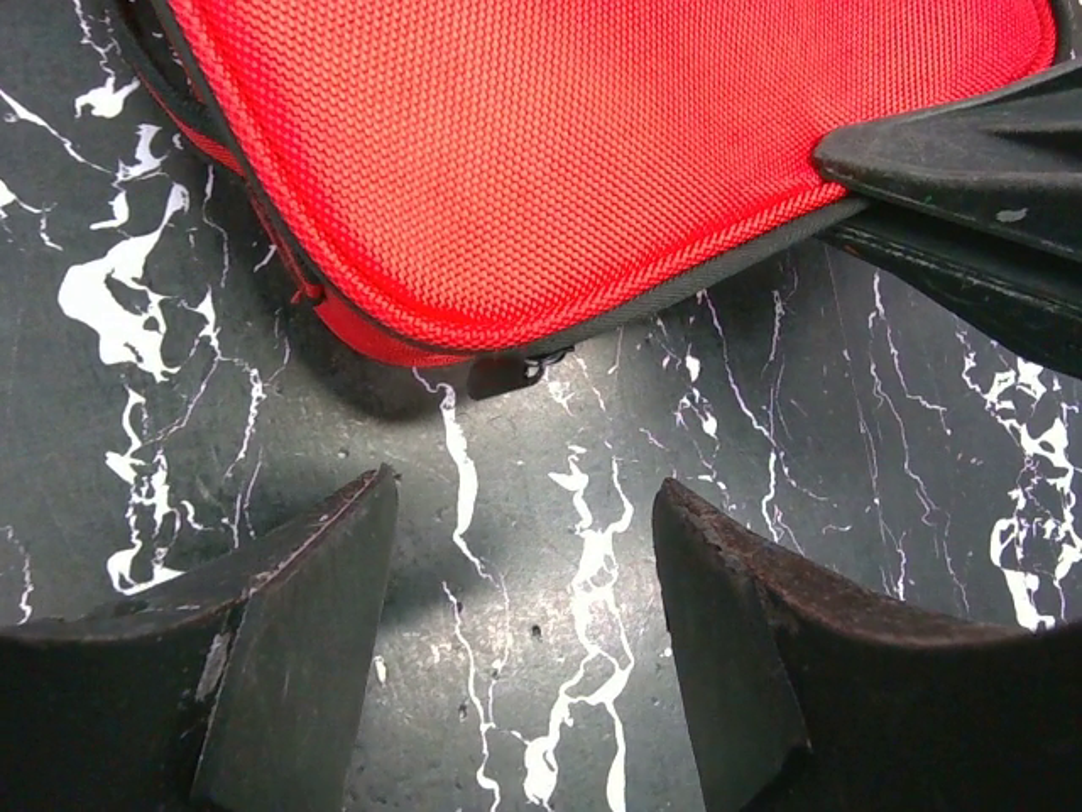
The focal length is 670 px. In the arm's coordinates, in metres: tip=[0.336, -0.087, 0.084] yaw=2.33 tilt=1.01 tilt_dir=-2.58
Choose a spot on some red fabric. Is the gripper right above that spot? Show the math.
Red fabric: at (494, 170)
Going straight down, the gripper lands at: (459, 491)
Offset right in the picture: about -0.014 m, ignoring height (the point only appears right of the landing spot because of the viewpoint)
Offset up in the picture: about 0.063 m
Picture right, in the arm's axes = (cos(yaw), sin(yaw)) = (cos(2.33), sin(2.33)) = (-0.688, 0.725)
Picture up, in the arm's axes = (-sin(yaw), cos(yaw)) = (-0.725, -0.688)
Move = offset right * picture right + offset up * picture up = -0.014 * (-0.688, 0.725) + 0.063 * (-0.725, -0.688) = (-0.036, -0.053) m
Target = tip + move = (0.336, -0.087) + (-0.036, -0.053) = (0.300, -0.140) m
Distance to move = sqrt((-0.036)^2 + (-0.053)^2) = 0.064 m
Lined up (within 0.02 m)? 0.064 >= 0.02, so no
